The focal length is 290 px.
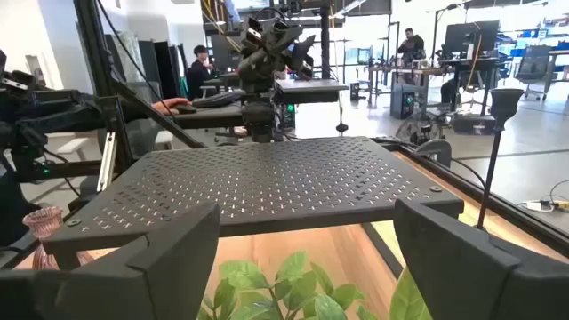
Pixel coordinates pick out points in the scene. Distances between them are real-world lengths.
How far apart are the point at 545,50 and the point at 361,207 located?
229.11 inches

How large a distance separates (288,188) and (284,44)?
0.37 m

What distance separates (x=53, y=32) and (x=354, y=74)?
4341 millimetres

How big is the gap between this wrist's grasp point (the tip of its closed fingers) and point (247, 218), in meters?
0.12

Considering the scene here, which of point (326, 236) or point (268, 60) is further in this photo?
point (268, 60)

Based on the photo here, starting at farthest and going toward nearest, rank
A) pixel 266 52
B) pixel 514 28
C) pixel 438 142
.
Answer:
pixel 514 28, pixel 438 142, pixel 266 52

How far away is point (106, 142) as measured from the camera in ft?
2.28

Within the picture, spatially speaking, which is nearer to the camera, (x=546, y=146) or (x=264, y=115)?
(x=264, y=115)

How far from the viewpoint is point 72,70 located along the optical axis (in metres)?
3.70

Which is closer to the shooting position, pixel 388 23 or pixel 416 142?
pixel 416 142

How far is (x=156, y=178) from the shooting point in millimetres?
312

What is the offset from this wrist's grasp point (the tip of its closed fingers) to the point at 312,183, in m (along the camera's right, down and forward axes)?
(0.019, 0.003, 0.173)

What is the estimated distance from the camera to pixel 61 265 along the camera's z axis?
0.696 feet

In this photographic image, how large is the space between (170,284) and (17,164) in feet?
3.00

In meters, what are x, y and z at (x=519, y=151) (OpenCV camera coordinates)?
(2.615, -0.112, 3.150)

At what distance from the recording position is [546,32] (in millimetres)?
4199

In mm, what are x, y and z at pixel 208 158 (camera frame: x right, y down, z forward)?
(-94, -4, 366)

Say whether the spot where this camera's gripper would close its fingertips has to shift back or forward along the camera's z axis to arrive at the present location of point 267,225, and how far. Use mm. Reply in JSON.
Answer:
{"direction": "forward", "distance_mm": 111}

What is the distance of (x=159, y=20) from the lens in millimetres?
4424

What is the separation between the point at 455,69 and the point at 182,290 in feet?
16.12

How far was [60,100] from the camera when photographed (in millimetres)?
704

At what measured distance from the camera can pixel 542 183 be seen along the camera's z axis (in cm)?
243.3

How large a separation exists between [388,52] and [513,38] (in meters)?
1.80

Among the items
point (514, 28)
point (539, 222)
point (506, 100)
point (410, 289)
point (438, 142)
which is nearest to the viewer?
point (410, 289)

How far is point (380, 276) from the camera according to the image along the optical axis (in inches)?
13.60

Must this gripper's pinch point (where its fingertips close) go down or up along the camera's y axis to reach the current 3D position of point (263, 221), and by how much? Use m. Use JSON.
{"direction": "down", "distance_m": 0.027}

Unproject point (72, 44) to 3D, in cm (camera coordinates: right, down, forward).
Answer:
(-266.1, -149.2, 362.1)
